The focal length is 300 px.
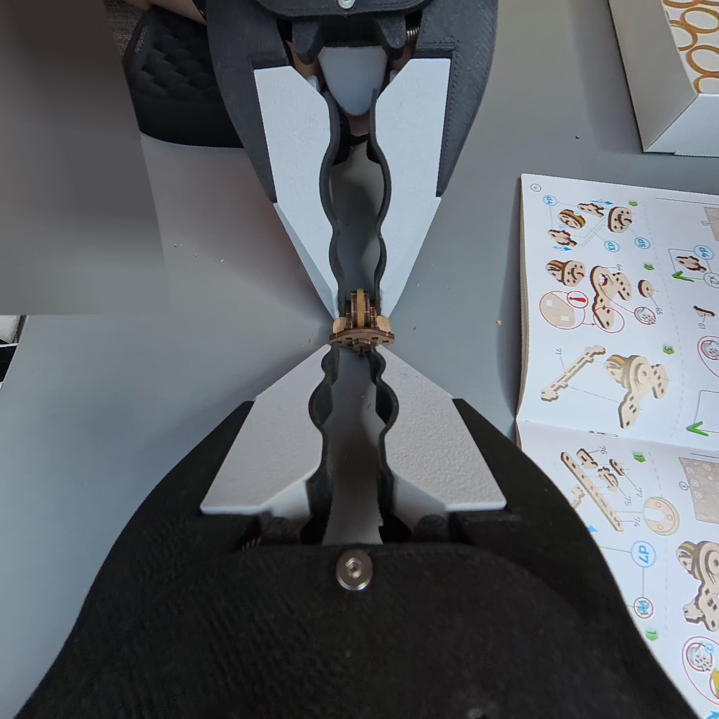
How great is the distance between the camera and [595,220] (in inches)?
6.94

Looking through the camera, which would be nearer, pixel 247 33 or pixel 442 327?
pixel 247 33

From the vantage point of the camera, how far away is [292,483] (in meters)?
0.068

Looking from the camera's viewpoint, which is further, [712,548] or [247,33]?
[712,548]

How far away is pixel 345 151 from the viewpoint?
0.631ft

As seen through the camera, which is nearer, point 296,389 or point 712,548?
point 296,389

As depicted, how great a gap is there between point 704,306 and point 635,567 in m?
0.132

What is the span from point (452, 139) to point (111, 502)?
214mm

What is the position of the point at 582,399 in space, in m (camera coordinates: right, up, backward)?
(0.108, -0.019, -0.146)

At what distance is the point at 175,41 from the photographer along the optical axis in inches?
7.93

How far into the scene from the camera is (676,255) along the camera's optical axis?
16.7 cm

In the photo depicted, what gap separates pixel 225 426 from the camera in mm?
83

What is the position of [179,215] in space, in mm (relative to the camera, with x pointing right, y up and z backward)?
(-112, 89, -187)

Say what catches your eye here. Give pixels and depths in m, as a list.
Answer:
- white patterned box (669,70): 0.176 m
- plate (361,336): 0.145 m

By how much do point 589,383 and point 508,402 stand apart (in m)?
0.037

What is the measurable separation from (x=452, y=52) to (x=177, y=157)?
0.184 m

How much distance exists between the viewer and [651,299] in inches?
6.17

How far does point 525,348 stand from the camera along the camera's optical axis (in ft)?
0.497
